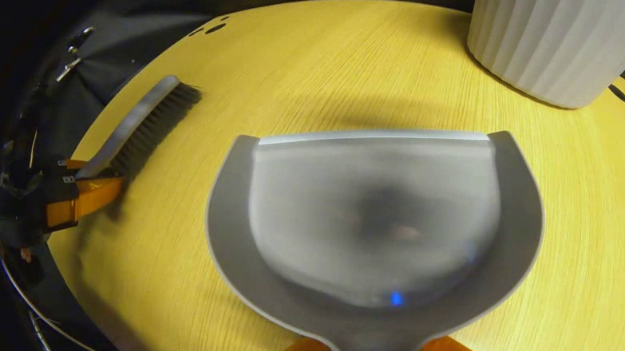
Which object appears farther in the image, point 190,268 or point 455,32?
point 455,32

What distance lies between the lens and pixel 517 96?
184 mm

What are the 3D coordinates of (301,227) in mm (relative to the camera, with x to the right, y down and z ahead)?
(-8, 39, 167)

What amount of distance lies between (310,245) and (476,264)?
0.109 m

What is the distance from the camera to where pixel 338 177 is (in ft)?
0.579

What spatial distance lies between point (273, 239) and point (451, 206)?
12.3 centimetres

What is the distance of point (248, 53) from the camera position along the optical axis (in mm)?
319

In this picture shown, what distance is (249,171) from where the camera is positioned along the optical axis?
19.2cm

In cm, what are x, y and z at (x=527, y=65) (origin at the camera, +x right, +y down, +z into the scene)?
(18.2, -13.0, 15.3)

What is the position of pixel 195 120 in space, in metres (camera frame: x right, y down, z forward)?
(-0.136, -0.075, 0.265)

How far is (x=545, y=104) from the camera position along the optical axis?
0.567ft

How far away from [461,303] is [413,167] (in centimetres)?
10.6

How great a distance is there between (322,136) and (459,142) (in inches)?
3.93

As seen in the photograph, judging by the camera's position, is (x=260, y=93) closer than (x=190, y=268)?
No

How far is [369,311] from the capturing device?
0.418 ft

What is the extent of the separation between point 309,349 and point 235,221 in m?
0.102

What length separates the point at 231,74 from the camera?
11.67 inches

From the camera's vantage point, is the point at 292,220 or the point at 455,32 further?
the point at 455,32

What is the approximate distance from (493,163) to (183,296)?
0.266 metres

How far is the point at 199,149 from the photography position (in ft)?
0.775

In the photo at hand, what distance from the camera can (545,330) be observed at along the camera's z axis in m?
0.084
